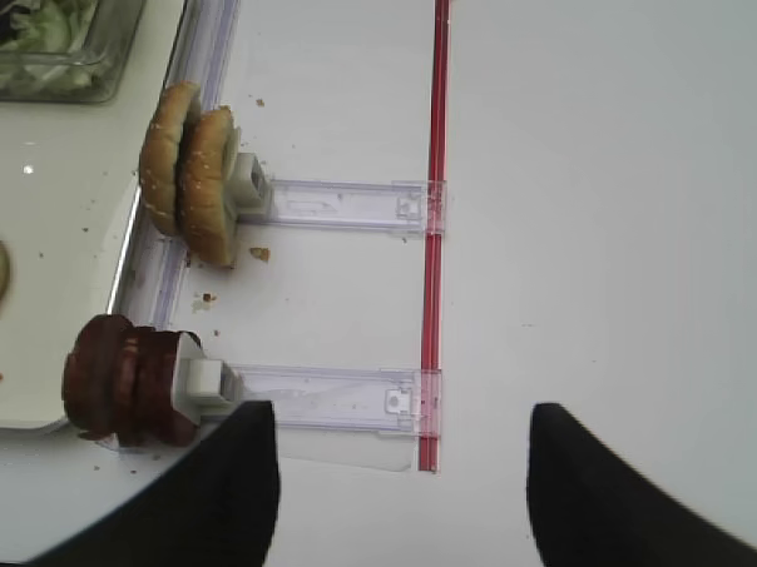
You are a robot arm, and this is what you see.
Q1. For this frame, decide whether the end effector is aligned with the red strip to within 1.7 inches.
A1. no

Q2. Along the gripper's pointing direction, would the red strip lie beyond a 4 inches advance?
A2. yes

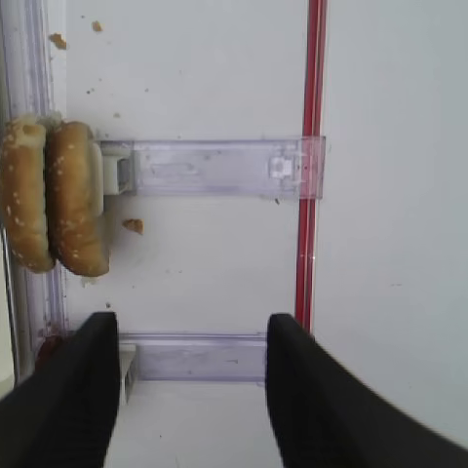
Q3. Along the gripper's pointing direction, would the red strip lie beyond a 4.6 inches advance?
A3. yes

